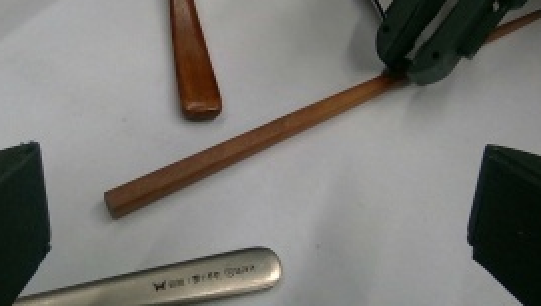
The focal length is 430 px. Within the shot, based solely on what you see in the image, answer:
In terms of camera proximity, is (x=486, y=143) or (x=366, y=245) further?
(x=486, y=143)

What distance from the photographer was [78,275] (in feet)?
0.39

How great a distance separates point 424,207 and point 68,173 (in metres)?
0.12

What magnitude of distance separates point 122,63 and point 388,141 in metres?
0.11

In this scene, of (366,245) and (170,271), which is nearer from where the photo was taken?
(170,271)

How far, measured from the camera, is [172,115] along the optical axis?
0.16m

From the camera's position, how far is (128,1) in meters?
0.20

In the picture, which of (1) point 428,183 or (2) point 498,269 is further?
(1) point 428,183

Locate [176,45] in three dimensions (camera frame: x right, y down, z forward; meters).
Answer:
(-0.039, -0.045, 0.175)

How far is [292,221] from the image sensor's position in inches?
5.76

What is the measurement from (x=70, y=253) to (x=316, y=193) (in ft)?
0.27

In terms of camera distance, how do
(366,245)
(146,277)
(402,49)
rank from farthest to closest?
(402,49)
(366,245)
(146,277)

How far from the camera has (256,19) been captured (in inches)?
8.12

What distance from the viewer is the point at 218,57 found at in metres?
0.18

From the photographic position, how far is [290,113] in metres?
0.17

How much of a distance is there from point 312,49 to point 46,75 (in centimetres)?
11.6

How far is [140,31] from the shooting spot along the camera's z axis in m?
0.18

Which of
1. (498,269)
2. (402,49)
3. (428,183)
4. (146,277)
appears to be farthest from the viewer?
(402,49)

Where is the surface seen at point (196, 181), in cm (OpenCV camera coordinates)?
(-2.5, 0.9, 14.7)

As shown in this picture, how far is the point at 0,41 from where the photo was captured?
164mm

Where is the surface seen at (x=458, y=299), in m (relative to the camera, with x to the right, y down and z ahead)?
(0.057, 0.045, 0.144)

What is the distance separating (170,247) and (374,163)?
82 mm

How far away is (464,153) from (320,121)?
0.06 m
